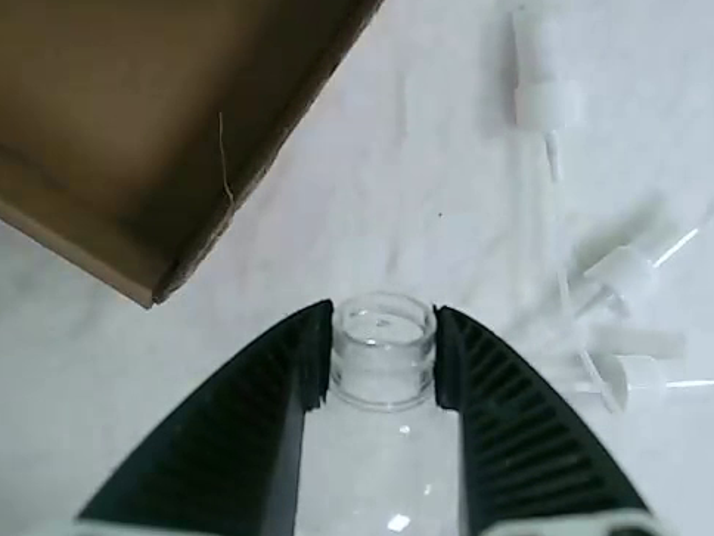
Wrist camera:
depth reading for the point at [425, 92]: 9.2 inches
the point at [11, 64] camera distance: 8.8 inches
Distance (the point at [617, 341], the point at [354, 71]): 5.7 inches
